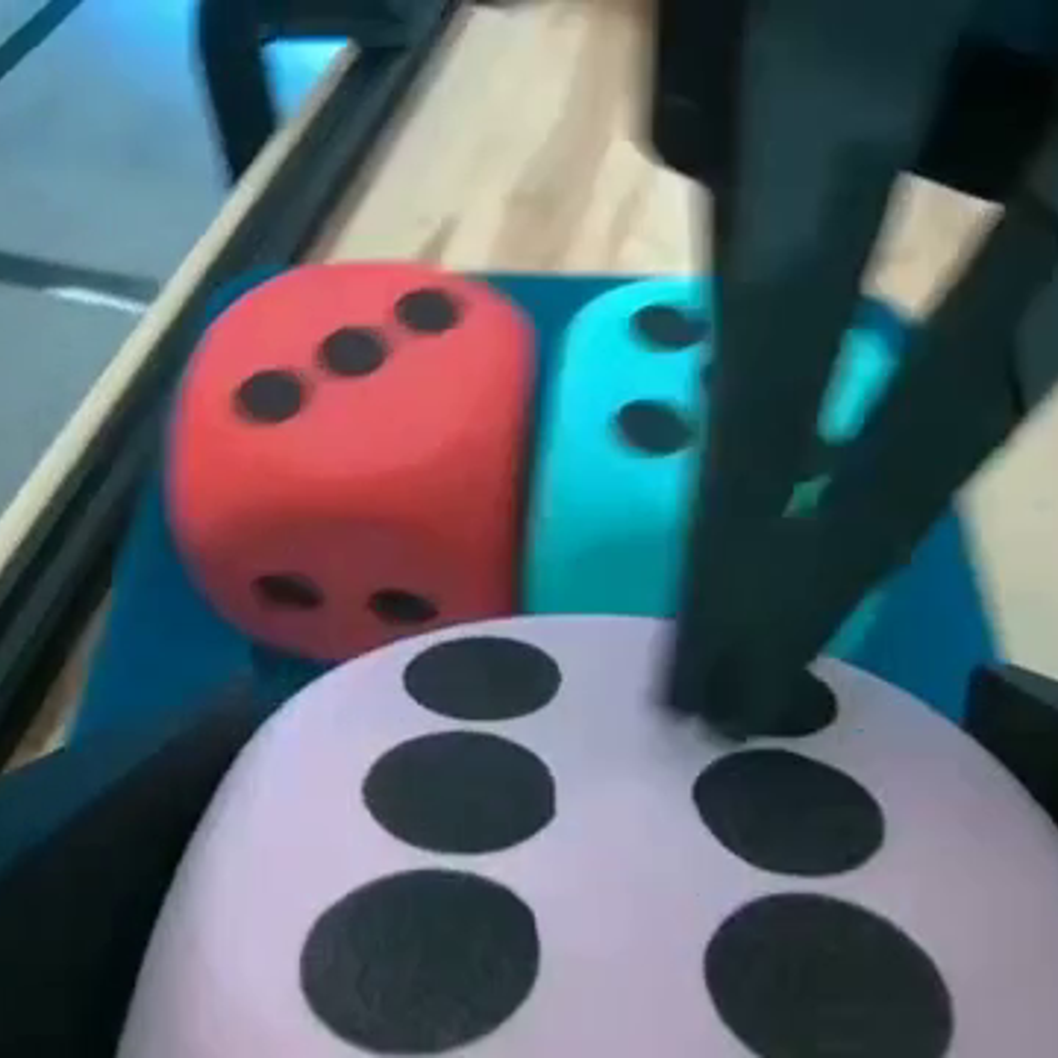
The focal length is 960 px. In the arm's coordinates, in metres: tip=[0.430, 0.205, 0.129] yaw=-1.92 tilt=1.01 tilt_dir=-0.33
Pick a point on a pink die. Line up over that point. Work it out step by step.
Pink die: pixel (624, 853)
Going straight down, the gripper lands at: (629, 703)
Error right in the image ≈ -0.002 m
Error up in the image ≈ -0.025 m
Image right, in the arm's axes = (cos(yaw), sin(yaw)) = (cos(-1.92), sin(-1.92)) = (-0.342, -0.940)
Image up, in the arm's axes = (-sin(yaw), cos(yaw)) = (0.940, -0.342)
Move = error right · image right + error up · image up = -0.002 · (-0.342, -0.940) + (-0.025) · (0.940, -0.342) = (-0.023, 0.010) m
Goal = tip + move = (0.430, 0.205) + (-0.023, 0.010) = (0.407, 0.215) m
Length of the move = √((-0.023)² + 0.010²) = 0.025 m
Lined up to begin with (within 0.02 m)? 0.025 ≥ 0.02, so no
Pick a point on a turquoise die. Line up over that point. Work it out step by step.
Turquoise die: pixel (630, 442)
Going straight down, the gripper lands at: (629, 703)
Error right in the image ≈ 0.007 m
Error up in the image ≈ 0.089 m
Image right, in the arm's axes = (cos(yaw), sin(yaw)) = (cos(-1.92), sin(-1.92)) = (-0.342, -0.940)
Image up, in the arm's axes = (-sin(yaw), cos(yaw)) = (0.940, -0.342)
Move = error right · image right + error up · image up = 0.007 · (-0.342, -0.940) + 0.089 · (0.940, -0.342) = (0.081, -0.037) m
Goal = tip + move = (0.430, 0.205) + (0.081, -0.037) = (0.511, 0.168) m
Length of the move = √(0.081² + (-0.037)²) = 0.089 m
Lined up to begin with (within 0.02 m)? 0.089 ≥ 0.02, so no
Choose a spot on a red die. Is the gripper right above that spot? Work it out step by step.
Red die: pixel (345, 442)
Going straight down, the gripper lands at: (629, 703)
Error right in the image ≈ -0.054 m
Error up in the image ≈ 0.089 m
Image right, in the arm's axes = (cos(yaw), sin(yaw)) = (cos(-1.92), sin(-1.92)) = (-0.342, -0.940)
Image up, in the arm's axes = (-sin(yaw), cos(yaw)) = (0.940, -0.342)
Move = error right · image right + error up · image up = -0.054 · (-0.342, -0.940) + 0.089 · (0.940, -0.342) = (0.102, 0.020) m
Goal = tip + move = (0.430, 0.205) + (0.102, 0.020) = (0.532, 0.225) m
Length of the move = √(0.102² + 0.020²) = 0.104 m
Lined up (within 0.02 m)? 0.104 ≥ 0.02, so no
